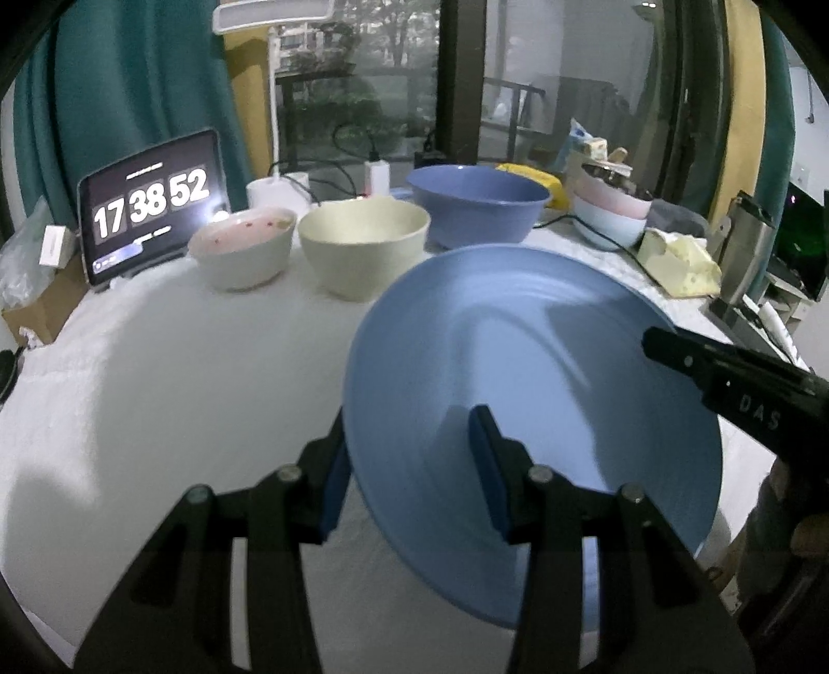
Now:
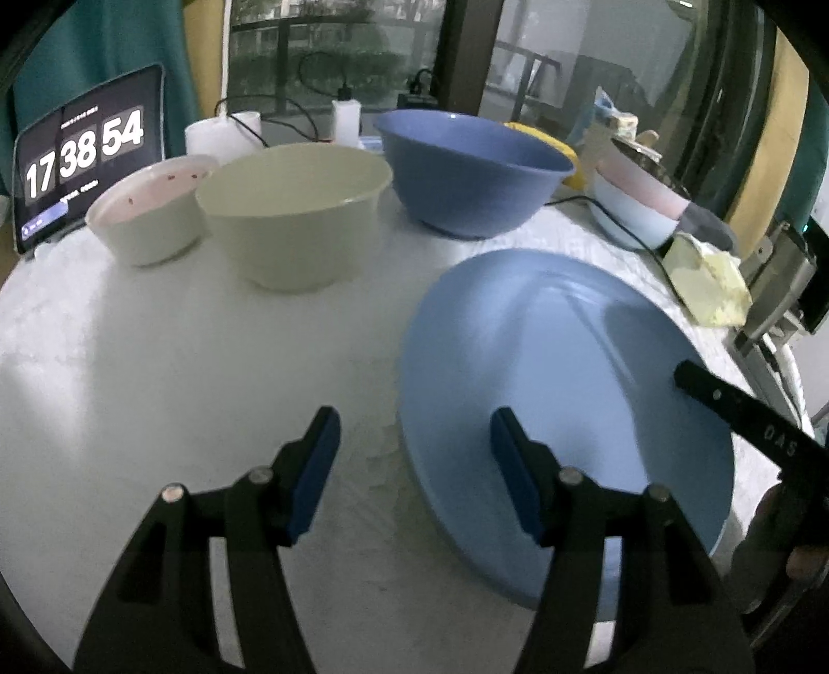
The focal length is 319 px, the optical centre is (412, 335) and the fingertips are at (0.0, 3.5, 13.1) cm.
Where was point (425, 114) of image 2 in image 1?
[442, 169]
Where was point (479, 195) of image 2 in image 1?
[487, 226]
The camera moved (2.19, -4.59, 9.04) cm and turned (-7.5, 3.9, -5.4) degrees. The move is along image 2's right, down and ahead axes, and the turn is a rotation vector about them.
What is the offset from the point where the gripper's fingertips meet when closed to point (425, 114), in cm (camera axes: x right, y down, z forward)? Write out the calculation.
Same point in image 1: (442, 169)
Lens distortion: too large to triangulate
Depth ≈ 24.6 cm
Right of the camera ≈ 1.2 cm
Down from the camera ≈ -20.7 cm
From the fingertips = (right, down, depth) − fingertips = (1.2, -20.7, 24.6) − (0.0, 3.5, 13.1) = (1.2, -24.2, 11.5) cm
Is that point where the fingertips would close? no
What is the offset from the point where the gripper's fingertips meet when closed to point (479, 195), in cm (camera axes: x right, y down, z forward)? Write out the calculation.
Same point in image 1: (487, 226)
Lens distortion: small
Corrected for the turn = (487, 226) rotated by (7.5, -3.9, 5.4) degrees = (480, 186)
Disparity in y = 186 − 195 = -9 px, too small to triangulate
Depth ≈ 18.9 cm
Right of the camera ≈ 4.4 cm
Down from the camera ≈ -9.1 cm
From the fingertips = (right, down, depth) − fingertips = (4.4, -9.1, 18.9) − (0.0, 3.5, 13.1) = (4.4, -12.6, 5.8) cm
Is that point where the fingertips would close? no
